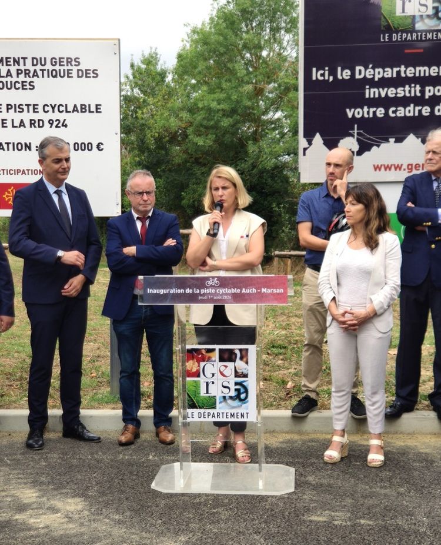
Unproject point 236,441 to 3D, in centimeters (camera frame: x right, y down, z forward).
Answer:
(12, 120, 492)

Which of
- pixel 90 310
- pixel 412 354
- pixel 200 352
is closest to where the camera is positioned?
pixel 200 352

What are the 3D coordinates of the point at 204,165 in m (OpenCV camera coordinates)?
(-0.85, -5.84, 37.66)

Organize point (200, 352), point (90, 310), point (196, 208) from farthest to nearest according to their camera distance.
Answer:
point (196, 208), point (90, 310), point (200, 352)

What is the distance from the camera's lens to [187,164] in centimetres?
3850

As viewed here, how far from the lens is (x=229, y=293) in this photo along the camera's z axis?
421cm

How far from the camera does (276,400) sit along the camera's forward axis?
632 cm

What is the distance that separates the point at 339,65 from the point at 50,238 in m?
3.30

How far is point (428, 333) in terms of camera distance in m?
9.86

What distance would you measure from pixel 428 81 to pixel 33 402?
4.59 m

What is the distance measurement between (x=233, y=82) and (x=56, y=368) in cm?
3137

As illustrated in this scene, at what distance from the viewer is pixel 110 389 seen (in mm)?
6613

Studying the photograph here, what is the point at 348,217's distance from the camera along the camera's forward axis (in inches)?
189

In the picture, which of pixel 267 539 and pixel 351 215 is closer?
pixel 267 539

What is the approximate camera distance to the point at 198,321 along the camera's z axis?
473 cm

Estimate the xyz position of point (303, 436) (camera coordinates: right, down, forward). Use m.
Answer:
(0.67, 1.32, 5.55)

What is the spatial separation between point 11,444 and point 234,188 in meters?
2.66

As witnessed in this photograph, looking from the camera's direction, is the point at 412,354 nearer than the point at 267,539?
No

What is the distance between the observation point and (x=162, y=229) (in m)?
5.36

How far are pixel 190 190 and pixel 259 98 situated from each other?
6.13 meters

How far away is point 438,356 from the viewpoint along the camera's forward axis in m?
5.46

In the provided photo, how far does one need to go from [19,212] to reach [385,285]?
9.04ft
